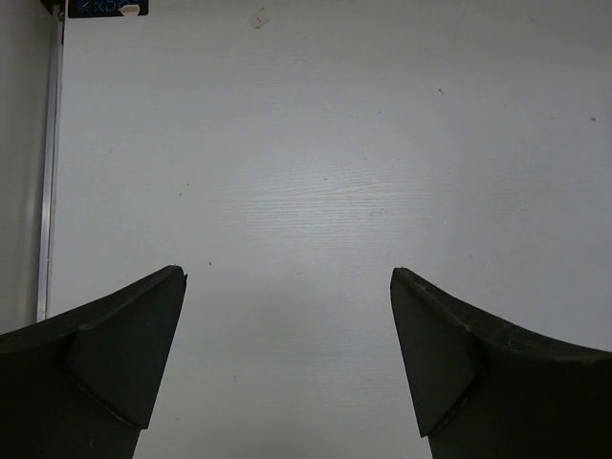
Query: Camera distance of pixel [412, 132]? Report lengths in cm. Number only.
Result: 49
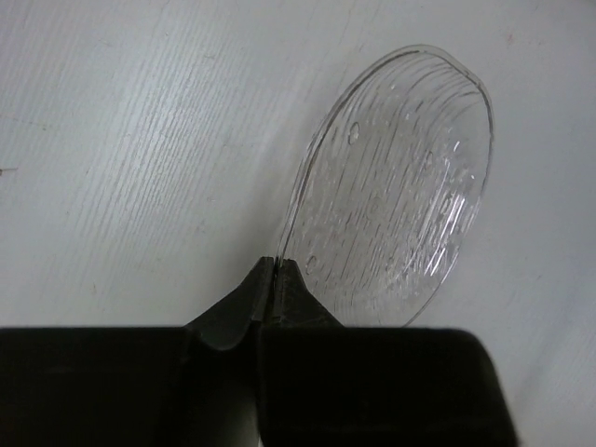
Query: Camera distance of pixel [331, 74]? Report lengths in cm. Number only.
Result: 21
